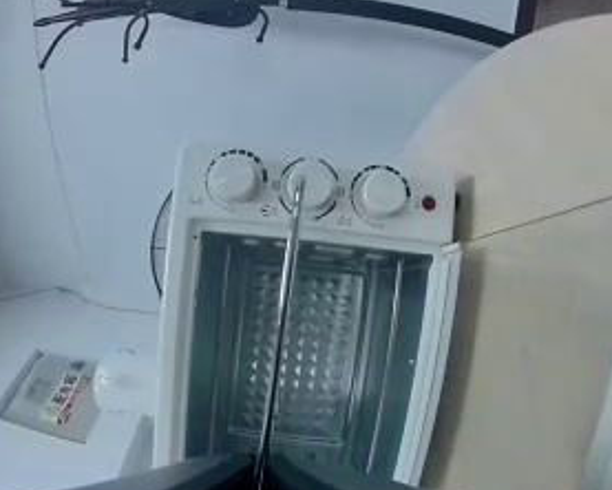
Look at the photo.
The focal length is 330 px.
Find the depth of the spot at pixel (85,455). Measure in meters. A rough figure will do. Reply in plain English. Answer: The camera is 0.98 metres from the spot at pixel (85,455).
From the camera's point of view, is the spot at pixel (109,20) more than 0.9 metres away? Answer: yep
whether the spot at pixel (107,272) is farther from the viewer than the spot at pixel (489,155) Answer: yep
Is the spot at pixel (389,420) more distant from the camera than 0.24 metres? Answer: yep
